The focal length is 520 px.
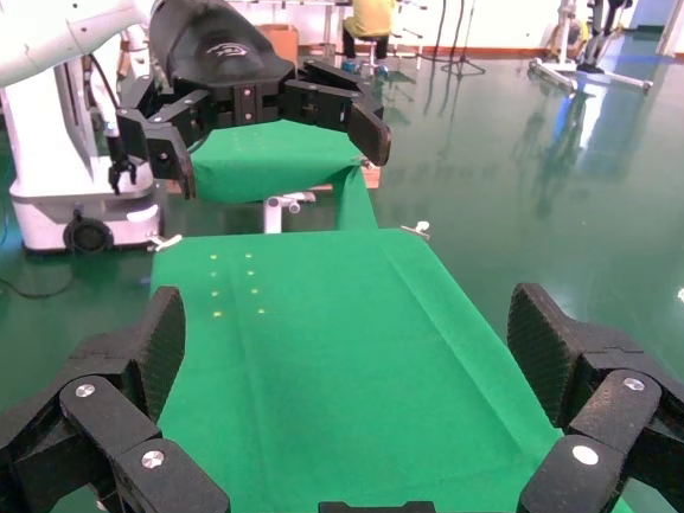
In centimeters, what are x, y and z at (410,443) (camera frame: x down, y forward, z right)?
(22.7, 62.4, 8.2)

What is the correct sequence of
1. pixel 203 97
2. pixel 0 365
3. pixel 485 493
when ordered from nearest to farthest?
pixel 203 97, pixel 485 493, pixel 0 365

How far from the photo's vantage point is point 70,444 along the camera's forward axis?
9.1 centimetres

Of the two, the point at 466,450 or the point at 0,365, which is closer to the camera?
the point at 466,450

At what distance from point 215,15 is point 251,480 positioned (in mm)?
474

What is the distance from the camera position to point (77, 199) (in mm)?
1616

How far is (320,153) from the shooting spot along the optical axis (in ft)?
4.310

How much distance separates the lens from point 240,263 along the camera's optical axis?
3.055 ft

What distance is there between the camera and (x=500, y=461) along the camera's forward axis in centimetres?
60.9

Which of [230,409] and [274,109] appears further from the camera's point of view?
[230,409]

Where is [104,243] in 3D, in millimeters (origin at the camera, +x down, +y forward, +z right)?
(-43, 1692, -796)

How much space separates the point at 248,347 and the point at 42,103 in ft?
3.950

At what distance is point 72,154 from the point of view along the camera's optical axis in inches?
62.00

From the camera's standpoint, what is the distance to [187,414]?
2.096 feet

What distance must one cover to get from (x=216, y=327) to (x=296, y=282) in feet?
0.557

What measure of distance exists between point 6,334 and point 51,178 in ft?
1.710

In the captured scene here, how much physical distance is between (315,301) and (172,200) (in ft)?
4.503

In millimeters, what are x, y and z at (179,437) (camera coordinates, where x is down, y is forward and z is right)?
(219, 608, -196)

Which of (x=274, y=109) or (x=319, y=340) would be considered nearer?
(x=274, y=109)

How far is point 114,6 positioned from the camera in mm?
451

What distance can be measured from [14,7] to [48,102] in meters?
1.217

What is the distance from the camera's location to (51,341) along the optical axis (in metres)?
1.328

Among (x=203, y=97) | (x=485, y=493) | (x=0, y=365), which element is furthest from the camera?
(x=0, y=365)
